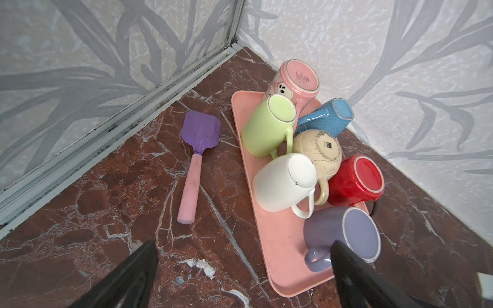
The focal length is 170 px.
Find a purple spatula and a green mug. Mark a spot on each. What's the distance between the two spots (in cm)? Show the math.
Purple spatula: pixel (201, 128), depth ≈ 32.2 cm
Green mug: pixel (267, 127), depth ≈ 29.5 cm
Gap in the image plane ≈ 12.0 cm
Depth gap = 32.2 - 29.5 = 2.7 cm
Straight-line distance = √(gap in the image plane² + depth gap²) = √(12.0² + 2.7²) = 12.3 cm
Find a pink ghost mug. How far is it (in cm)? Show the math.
Location: (295, 82)
Edges: (274, 76), (312, 98)
Span in the image = √((312 - 274)² + (98 - 76)²) = 44 px
Real span ≈ 8.0 cm
Distance = focal length × real span / span in the image = 170 × 8.0 / 44 = 30.9 cm
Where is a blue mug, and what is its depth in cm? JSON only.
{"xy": [332, 116], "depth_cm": 34.5}
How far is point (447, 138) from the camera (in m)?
0.433
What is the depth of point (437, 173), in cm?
49.6
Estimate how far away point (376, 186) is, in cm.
32.1
